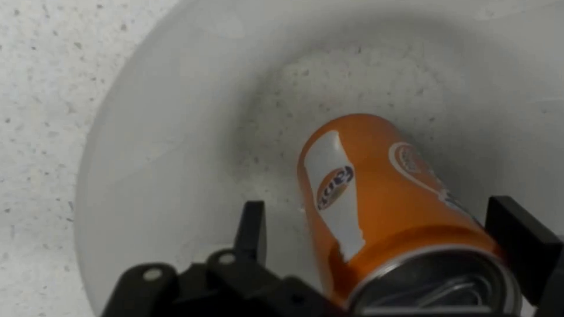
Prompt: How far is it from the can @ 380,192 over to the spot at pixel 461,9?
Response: That's roughly 103 mm.

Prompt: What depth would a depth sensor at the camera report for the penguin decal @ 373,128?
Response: This photo doesn't show any penguin decal.

